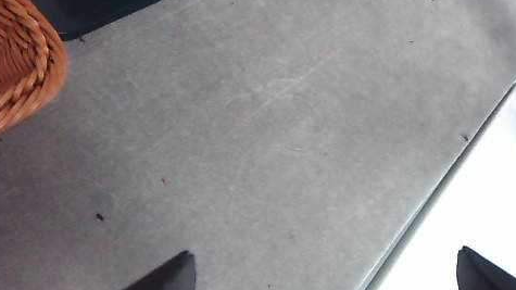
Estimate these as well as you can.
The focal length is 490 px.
Suppose the basket seen at (19, 53) gets nudged to the left in the picture; would it end up more centred?
(a) yes (b) no
(b)
Would the horizontal pixel coordinate of the centre be smaller than that of the basket seen at (19, 53)?
(a) yes (b) no
(b)
